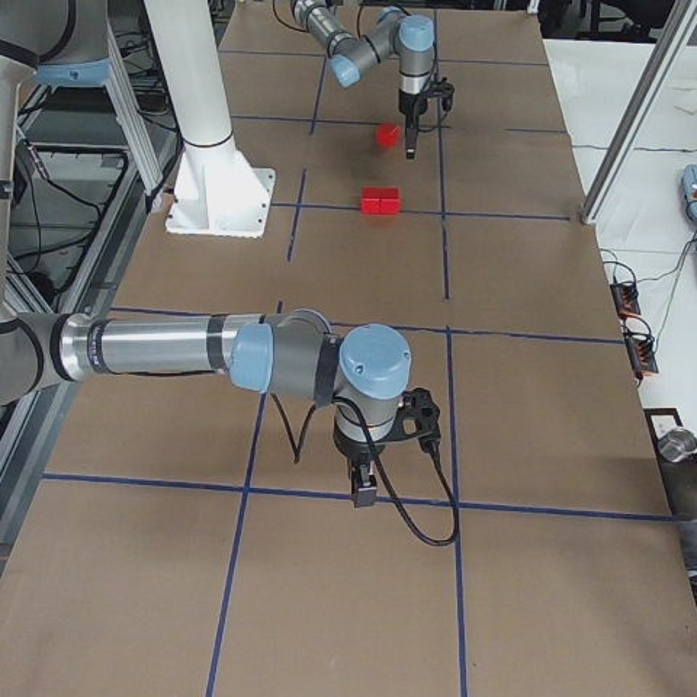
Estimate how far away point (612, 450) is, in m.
1.066
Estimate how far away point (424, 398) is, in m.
0.705
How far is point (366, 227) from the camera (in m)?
1.442
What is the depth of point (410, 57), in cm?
123.8
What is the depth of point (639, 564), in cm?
94.8
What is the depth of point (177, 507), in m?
1.004
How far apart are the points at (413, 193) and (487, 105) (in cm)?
52.5
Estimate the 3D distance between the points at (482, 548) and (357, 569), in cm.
22.7
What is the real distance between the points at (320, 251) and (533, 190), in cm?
64.2
